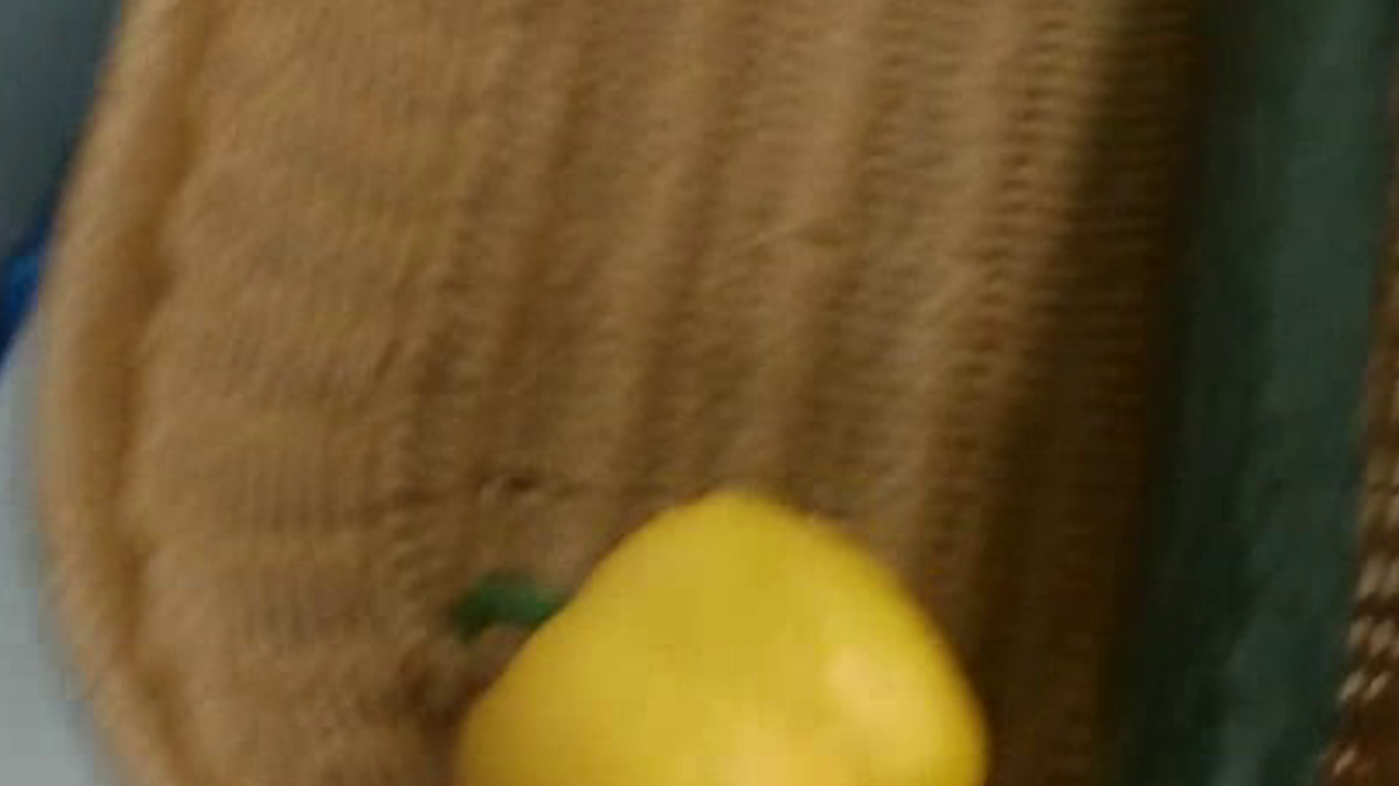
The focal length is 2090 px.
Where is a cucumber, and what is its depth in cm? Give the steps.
Pixel: (1237, 635)
Opposite edges: (1159, 458), (1360, 490)
Apparent size = √((1360 - 1159)² + (490 - 458)²) = 204 px
Physical size ≈ 3.2 cm
Distance from the camera = focal length × physical size / apparent size = 2090 × 3.2 / 204 = 32.8 cm
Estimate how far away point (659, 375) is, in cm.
41.5
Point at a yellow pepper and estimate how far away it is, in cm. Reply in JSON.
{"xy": [735, 742], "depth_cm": 32.0}
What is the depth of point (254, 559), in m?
0.38
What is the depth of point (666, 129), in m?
0.43
